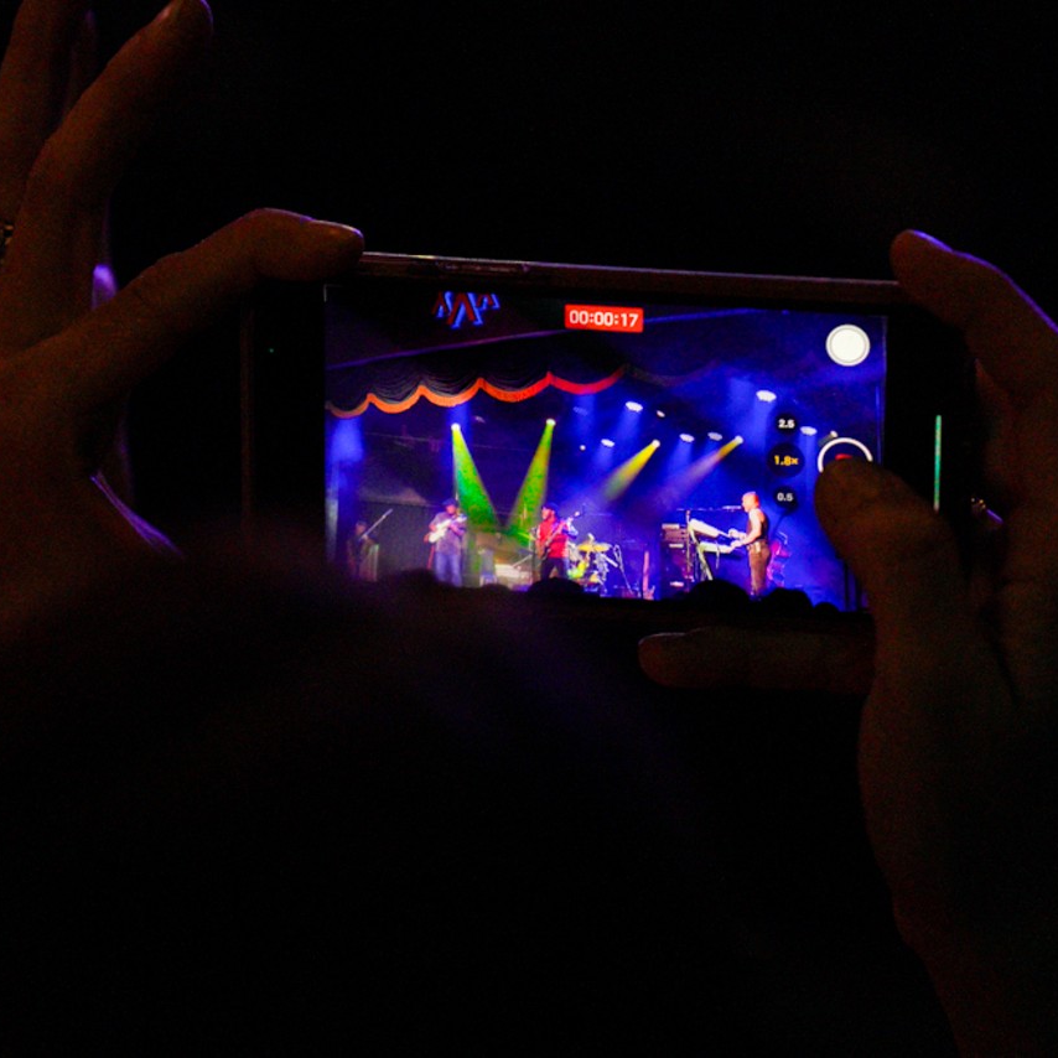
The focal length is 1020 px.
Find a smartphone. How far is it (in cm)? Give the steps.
Location: (591, 419)
Edges: (249, 419), (971, 425)
Size in pixels = √((971 − 249)² + (425 − 419)²) = 722 px
Real size ≈ 15.3 cm
Distance = focal length × real size / size in pixels = 1020 × 15.3 / 722 = 21.6 cm
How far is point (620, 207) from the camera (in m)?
0.256
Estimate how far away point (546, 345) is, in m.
0.217
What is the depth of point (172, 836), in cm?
13.0
